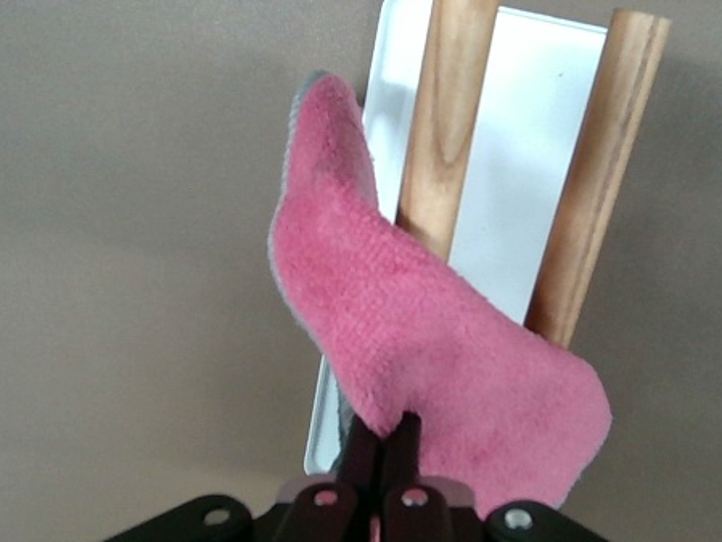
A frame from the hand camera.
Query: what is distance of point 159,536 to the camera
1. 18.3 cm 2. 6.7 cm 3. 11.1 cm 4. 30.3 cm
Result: 3
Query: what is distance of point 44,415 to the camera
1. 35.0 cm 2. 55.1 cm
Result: 1
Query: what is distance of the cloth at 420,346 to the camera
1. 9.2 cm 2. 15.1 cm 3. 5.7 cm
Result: 2
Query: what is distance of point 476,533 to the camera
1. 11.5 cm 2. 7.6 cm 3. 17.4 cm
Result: 1
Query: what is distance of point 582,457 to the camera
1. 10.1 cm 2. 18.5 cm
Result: 2
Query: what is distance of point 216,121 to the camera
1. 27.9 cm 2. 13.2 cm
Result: 1
